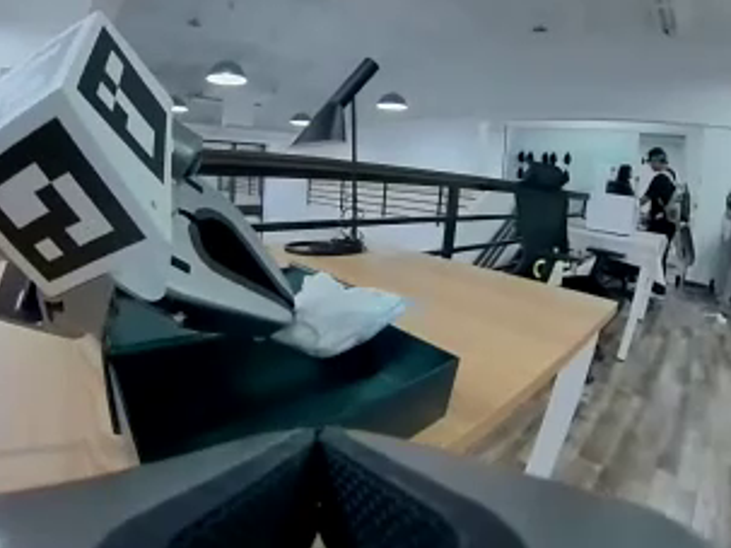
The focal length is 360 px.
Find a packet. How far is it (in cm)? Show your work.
Position in the image: (343, 317)
Edge pixels: (328, 356), (350, 287)
Apparent size = sqrt((350 - 328)^2 + (356 - 287)^2) = 72 px
Real size ≈ 5.0 cm
Depth = focal length * real size / apparent size = 360 * 5.0 / 72 = 25.0 cm
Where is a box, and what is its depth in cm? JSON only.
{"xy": [271, 385], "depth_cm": 32.8}
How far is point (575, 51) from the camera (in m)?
4.347
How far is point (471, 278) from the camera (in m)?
0.803
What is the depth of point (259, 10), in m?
4.523
